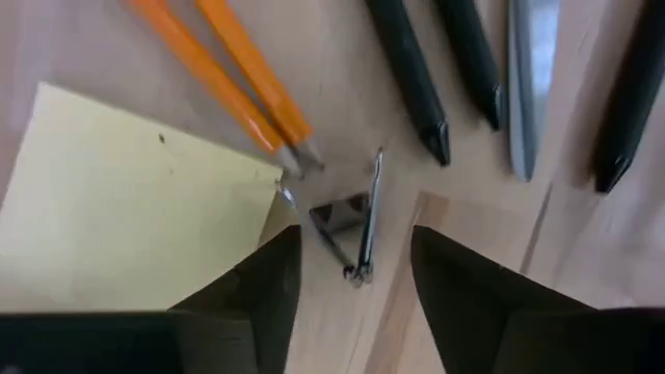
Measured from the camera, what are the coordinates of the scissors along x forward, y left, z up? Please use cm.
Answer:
(10.7, -6.1, 3.1)
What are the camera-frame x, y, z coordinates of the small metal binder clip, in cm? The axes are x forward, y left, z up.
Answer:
(11.4, -0.6, -1.6)
